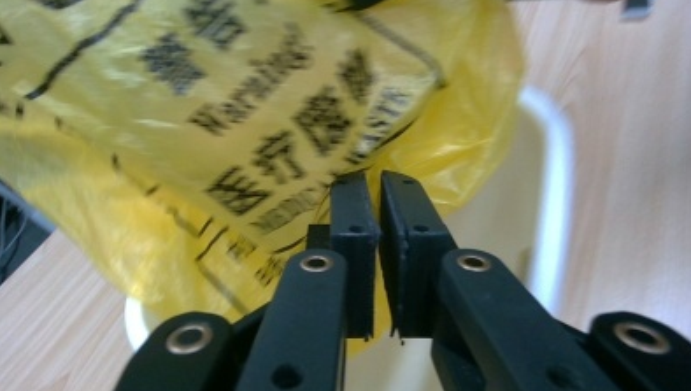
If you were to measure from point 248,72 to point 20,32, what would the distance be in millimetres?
54

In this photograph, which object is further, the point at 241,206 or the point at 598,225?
the point at 598,225

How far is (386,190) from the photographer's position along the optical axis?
0.105m

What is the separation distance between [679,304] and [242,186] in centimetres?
24.5

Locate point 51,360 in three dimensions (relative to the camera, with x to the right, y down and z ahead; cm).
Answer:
(-24.9, 13.9, 31.5)

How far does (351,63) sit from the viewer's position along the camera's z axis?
0.347 ft

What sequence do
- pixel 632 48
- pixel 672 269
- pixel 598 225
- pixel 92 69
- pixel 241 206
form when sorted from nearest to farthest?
pixel 92 69 → pixel 241 206 → pixel 672 269 → pixel 598 225 → pixel 632 48

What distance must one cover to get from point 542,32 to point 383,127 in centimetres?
37.5

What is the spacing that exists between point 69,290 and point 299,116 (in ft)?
1.257

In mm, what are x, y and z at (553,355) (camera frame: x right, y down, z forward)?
(28, 21, 50)

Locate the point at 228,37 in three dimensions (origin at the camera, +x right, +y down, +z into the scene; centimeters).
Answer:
(-3.0, -4.0, 9.6)

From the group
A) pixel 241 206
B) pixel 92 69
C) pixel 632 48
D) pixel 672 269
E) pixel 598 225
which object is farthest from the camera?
pixel 632 48

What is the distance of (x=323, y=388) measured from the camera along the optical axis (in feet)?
0.156

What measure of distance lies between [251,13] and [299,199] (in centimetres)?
5.3

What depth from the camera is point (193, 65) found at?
0.097m

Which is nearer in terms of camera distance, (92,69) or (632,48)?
(92,69)

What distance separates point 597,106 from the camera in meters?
0.316

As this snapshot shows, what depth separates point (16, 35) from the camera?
91 mm

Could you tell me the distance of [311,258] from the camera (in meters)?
0.077

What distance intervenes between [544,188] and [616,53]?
6.79 inches

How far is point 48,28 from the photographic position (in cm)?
9.2

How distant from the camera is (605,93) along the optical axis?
12.63 inches
